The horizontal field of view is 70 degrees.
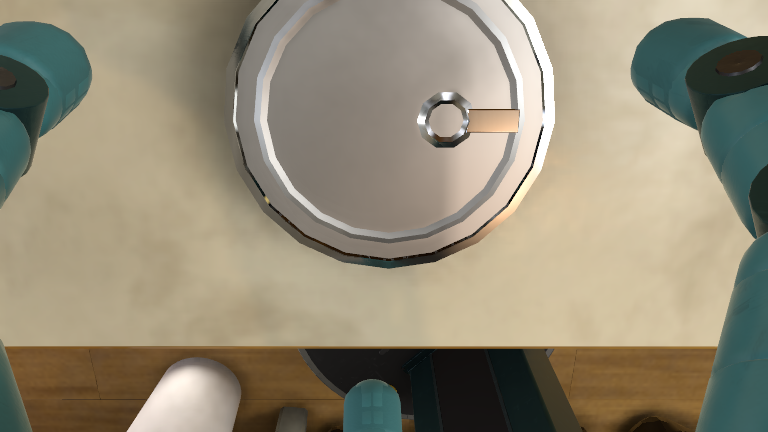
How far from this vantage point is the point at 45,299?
0.27m

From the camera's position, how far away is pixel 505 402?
803 millimetres

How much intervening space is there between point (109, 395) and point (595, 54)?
1506 millimetres

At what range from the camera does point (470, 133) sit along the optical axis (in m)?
0.19

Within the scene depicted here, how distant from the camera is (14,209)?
0.826ft

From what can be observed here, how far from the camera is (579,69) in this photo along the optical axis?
0.23 m

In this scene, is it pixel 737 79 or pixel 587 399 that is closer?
pixel 737 79

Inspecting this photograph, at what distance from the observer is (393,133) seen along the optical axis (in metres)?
0.19

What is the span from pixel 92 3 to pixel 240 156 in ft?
0.32

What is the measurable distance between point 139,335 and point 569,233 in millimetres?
218

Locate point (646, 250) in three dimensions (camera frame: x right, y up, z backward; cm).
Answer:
(12.5, -1.6, -26.3)

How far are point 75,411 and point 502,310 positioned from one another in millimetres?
1499

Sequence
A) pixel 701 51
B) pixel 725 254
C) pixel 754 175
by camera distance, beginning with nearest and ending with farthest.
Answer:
pixel 754 175, pixel 701 51, pixel 725 254

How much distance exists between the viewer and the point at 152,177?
0.810 ft

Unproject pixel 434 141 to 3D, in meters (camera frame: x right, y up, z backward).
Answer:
(0.017, 0.026, -0.190)

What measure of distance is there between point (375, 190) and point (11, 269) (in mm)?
190

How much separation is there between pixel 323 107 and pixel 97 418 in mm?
1543

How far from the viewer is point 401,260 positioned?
0.678 ft

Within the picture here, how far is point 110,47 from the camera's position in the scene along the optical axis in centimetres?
22.6

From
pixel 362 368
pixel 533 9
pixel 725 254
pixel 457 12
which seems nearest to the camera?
pixel 457 12

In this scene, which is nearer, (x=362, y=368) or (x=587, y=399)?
(x=362, y=368)

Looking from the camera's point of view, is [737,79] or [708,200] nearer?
[737,79]

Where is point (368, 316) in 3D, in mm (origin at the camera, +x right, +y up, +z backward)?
(-8, -50, -275)
